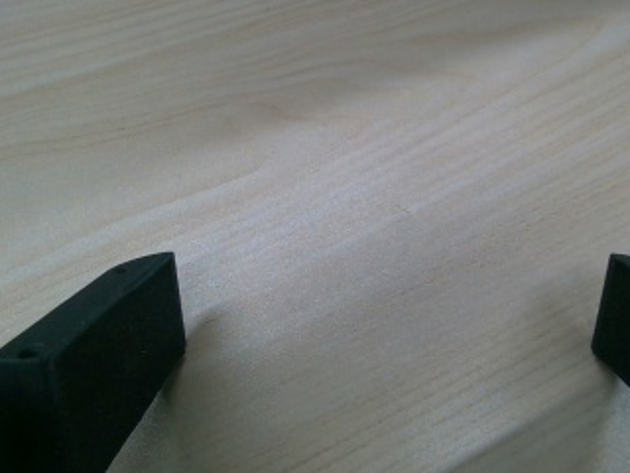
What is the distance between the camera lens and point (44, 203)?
147 mm

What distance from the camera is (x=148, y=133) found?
6.27 inches

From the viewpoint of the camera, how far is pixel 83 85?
17.3 centimetres

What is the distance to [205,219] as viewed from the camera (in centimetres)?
14.0

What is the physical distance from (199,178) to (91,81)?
69mm

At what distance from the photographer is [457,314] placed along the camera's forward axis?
0.393 feet

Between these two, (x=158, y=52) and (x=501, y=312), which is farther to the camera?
(x=158, y=52)

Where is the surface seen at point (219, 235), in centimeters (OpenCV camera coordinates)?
(-3.0, 0.0, 13.7)

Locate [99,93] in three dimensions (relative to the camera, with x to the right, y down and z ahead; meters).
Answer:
(-0.083, -0.055, 0.171)

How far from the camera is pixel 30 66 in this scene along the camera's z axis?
18.1 cm

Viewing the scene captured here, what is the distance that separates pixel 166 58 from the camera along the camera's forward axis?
178 millimetres

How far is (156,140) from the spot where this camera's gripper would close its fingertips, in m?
0.097

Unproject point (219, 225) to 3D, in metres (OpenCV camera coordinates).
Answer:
(-0.030, -0.003, 0.139)

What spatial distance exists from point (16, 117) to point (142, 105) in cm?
4.6

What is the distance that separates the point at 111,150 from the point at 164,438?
0.106 meters

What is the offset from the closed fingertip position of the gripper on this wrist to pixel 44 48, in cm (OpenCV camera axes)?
(-13.1, -8.6, 7.4)

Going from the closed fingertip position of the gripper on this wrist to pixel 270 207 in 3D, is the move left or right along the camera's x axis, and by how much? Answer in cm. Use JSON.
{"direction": "left", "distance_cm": 3.3}

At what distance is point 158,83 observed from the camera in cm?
17.1

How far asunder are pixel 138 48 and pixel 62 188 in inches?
2.78

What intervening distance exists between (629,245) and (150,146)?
0.163 meters

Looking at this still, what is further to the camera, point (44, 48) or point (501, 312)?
point (44, 48)

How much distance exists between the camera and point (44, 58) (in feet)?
0.600
